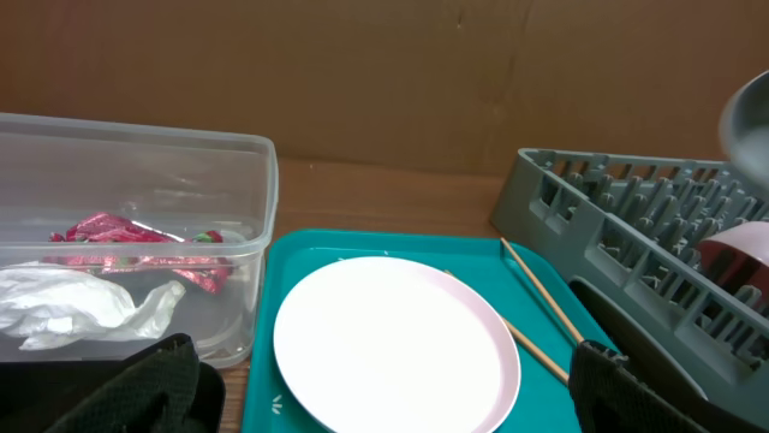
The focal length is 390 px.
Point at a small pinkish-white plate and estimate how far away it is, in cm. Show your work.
Position in the image: (397, 353)
Endpoints: (274, 345), (514, 345)
Size in pixels = 514 - 274 = 240 px
True size ~ 18.3 cm
Distance = focal length * true size / size in pixels = 390 * 18.3 / 240 = 29.7 cm
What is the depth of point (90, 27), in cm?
47.3
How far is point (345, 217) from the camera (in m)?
0.476
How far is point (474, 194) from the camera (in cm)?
60.1
